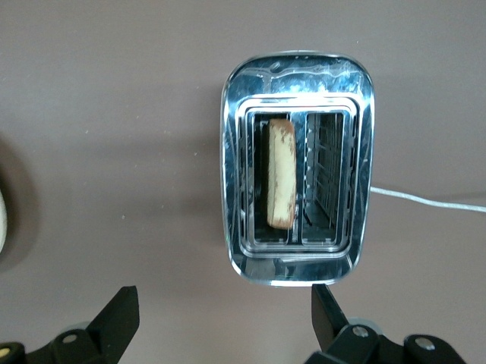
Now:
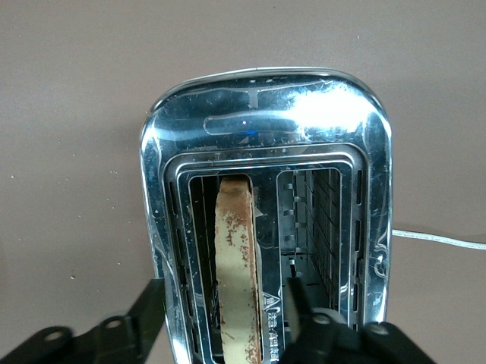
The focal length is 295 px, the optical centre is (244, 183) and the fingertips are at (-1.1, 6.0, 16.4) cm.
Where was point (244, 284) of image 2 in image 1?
[290, 164]
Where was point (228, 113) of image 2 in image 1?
[282, 74]
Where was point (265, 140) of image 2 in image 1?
[301, 91]
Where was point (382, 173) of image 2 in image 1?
[368, 116]
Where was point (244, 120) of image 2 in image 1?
[290, 79]
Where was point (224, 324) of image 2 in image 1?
[277, 187]
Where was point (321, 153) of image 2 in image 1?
[332, 103]
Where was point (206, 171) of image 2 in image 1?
[263, 110]
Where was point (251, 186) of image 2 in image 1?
[290, 121]
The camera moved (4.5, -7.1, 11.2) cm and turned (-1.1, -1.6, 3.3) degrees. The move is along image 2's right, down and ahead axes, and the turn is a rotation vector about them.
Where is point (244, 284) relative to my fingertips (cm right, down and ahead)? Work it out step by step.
Same point in image 1: (290, 164)
Lens distortion: small
Corrected for the turn = (290, 164) rotated by (1.1, 1.6, -3.3) degrees = (297, 155)
Parallax in y = 155 − 284 = -129 px
Pixels from centre = 155 − 183 = -28 px
Depth = (focal length × move down − pixels from centre × move ahead) / parallax = (295 × (-7.1) − (-28) × 11.2) / (-129) = (-2094.5 − (-313.6)) / (-129) = -1780.9 / (-129) = 13.8 cm
Right of the camera = (x − centre x) × depth / focal length = (244 − 244) × 13.8 / 295 = 0.0 cm
Down from the camera = (y − centre y) × depth / focal length = (284 − 183) × 13.8 / 295 = 4.7 cm
Offset = (right, down, depth) − fingertips = (0.0, 4.7, 13.8) − (-1.1, 6.0, 16.4) = (1.1, -1.3, -2.6) cm
Would closing now pinch that exact spot? maybe
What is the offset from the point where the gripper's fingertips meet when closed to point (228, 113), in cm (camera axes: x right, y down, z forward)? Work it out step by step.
Same point in image 1: (282, 74)
Lens distortion: small
Corrected for the turn = (282, 74) rotated by (1.1, 1.6, -3.3) degrees = (284, 65)
Parallax in x = 284 − 228 = 56 px
Pixels from centre = 284 − 244 = 40 px
Depth = (focal length × move right − pixels from centre × move ahead) / parallax = (295 × 4.5 − 40 × 11.2) / 56 = (1327.5 − 448) / 56 = 879.5 / 56 = 15.7 cm
Right of the camera = (x − centre x) × depth / focal length = (228 − 244) × 15.7 / 295 = -0.9 cm
Down from the camera = (y − centre y) × depth / focal length = (113 − 183) × 15.7 / 295 = -3.7 cm
Offset = (right, down, depth) − fingertips = (-0.9, -3.7, 15.7) − (-1.1, 6.0, 16.4) = (0.2, -9.7, -0.7) cm
Would closing now pinch that exact spot? no
